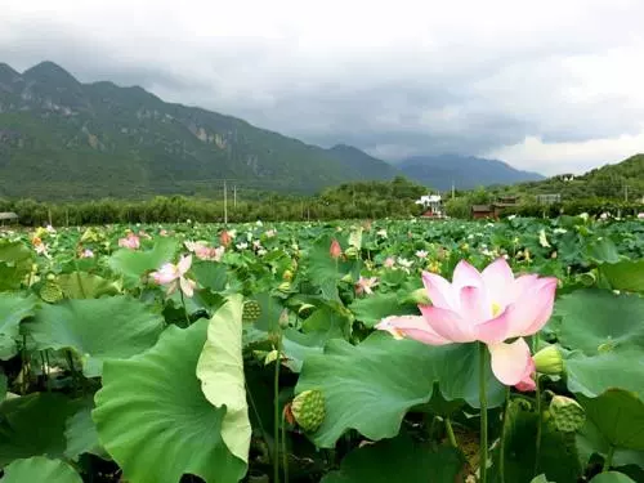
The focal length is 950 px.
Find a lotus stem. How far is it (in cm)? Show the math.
Location: (539, 428)
Endpoints: (536, 475), (537, 374)
Apparent size = sqrt((537 - 536)**2 + (475 - 374)**2) = 101 px
Actual size ~ 16.3 cm
Distance from the camera = focal length * actual size / apparent size = 950 * 16.3 / 101 = 153.3 cm
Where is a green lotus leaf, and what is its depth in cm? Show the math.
Location: (388, 381)
Endpoints: (295, 392), (488, 369)
Apparent size = sqrt((488 - 295)**2 + (392 - 369)**2) = 194 px
Actual size ~ 31.8 cm
Distance from the camera = focal length * actual size / apparent size = 950 * 31.8 / 194 = 155.7 cm
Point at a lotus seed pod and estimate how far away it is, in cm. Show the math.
Location: (309, 410)
Endpoints: (308, 430), (309, 390)
Apparent size = sqrt((309 - 308)**2 + (430 - 390)**2) = 40 px
Actual size ~ 6.1 cm
Distance from the camera = focal length * actual size / apparent size = 950 * 6.1 / 40 = 144.9 cm
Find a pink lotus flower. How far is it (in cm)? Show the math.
Location: (483, 316)
Endpoints: (383, 320), (546, 321)
Apparent size = sqrt((546 - 383)**2 + (321 - 320)**2) = 163 px
Actual size ~ 23.5 cm
Distance from the camera = focal length * actual size / apparent size = 950 * 23.5 / 163 = 137.0 cm
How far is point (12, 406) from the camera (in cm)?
188.5
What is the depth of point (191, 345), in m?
1.611
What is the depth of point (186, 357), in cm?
159.3
